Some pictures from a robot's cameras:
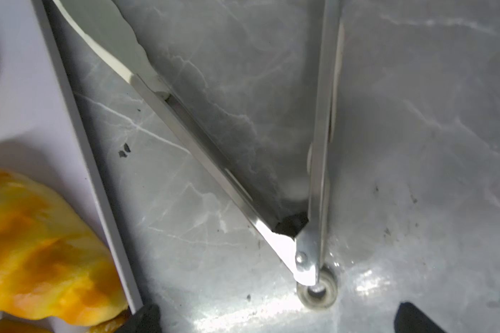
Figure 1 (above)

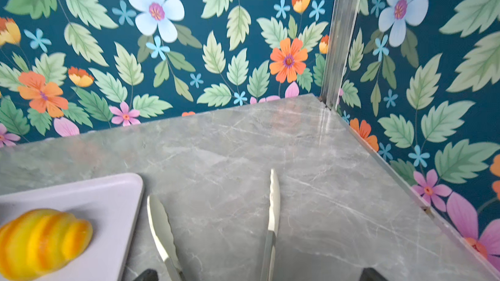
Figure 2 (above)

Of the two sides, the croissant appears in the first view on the left.
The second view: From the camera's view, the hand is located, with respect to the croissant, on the right.
